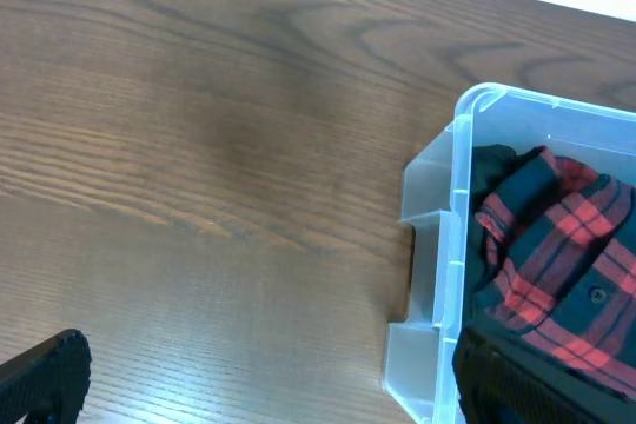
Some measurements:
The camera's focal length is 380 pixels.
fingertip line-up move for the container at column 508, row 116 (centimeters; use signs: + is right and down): 20, -1
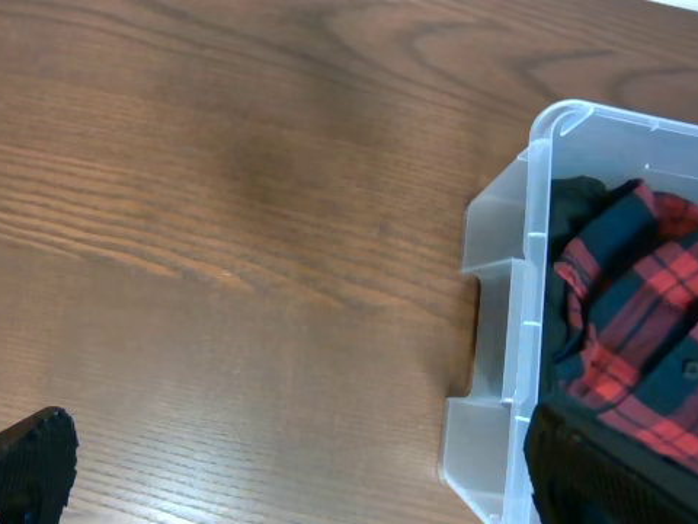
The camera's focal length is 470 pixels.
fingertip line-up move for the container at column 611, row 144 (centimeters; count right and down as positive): 20, -1
